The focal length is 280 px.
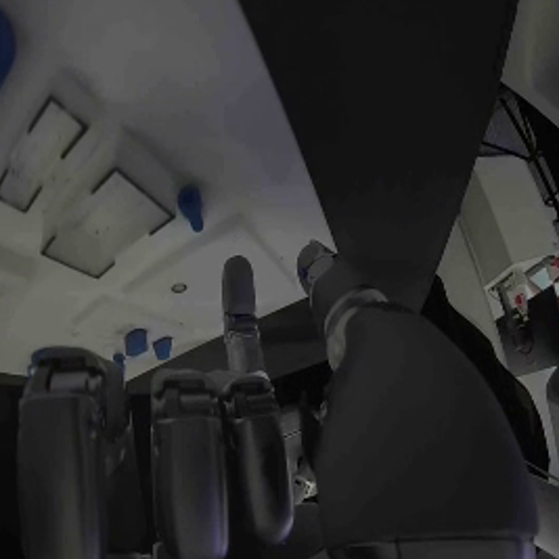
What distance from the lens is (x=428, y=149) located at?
173 mm

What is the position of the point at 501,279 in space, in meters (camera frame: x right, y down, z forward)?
(1.245, -0.050, 1.298)

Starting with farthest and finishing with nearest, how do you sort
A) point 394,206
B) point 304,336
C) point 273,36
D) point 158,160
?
point 304,336 > point 394,206 > point 158,160 > point 273,36

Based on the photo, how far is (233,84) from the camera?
0.372 ft

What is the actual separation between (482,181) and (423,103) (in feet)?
5.307

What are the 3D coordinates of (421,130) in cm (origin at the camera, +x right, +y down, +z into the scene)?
(8.7, -7.8, 15.8)

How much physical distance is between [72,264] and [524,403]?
175.0 cm

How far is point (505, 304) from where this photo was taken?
1.341 metres

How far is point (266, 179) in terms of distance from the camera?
0.163 m

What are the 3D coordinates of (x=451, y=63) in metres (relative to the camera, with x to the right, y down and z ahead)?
(0.089, -0.098, 0.123)

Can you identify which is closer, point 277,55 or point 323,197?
point 277,55

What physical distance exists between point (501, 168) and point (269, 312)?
1.752 m

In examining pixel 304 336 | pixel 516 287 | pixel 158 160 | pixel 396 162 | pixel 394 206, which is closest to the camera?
pixel 158 160

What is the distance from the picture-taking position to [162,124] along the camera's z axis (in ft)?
0.383

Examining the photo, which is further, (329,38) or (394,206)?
(394,206)

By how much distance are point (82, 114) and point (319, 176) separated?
0.130 meters

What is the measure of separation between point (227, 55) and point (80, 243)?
103 mm

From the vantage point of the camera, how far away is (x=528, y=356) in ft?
3.972

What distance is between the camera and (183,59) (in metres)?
0.098

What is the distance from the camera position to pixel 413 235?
0.880ft

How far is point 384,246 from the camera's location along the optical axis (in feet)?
0.893

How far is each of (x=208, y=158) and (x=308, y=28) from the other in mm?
69

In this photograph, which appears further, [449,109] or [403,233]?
[403,233]
